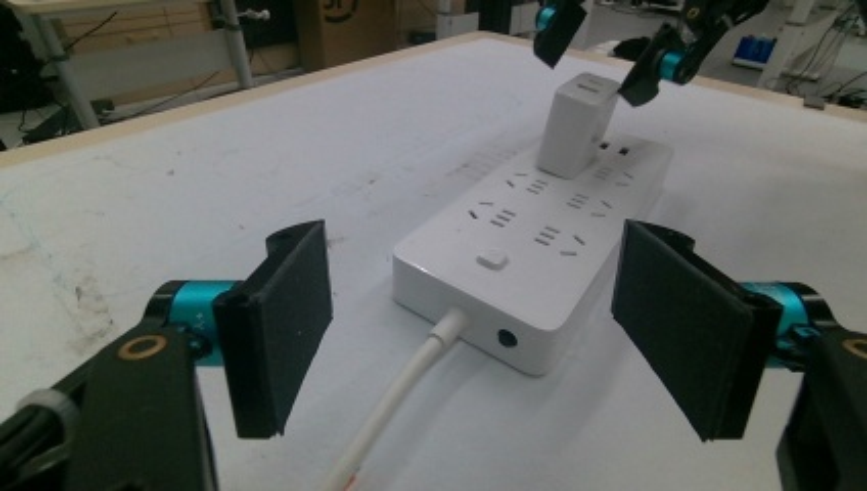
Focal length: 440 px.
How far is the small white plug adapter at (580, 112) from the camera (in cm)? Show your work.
Real size ≈ 6.0 cm
Endpoints: (560, 174), (592, 77)
Apparent size = √((592 − 560)² + (174 − 77)²) = 102 px
Depth = focal length × real size / apparent size = 440 × 6.0 / 102 = 25.9 cm
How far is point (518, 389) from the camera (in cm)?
18.5
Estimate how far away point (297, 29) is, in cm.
289.2
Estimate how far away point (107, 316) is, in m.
0.21
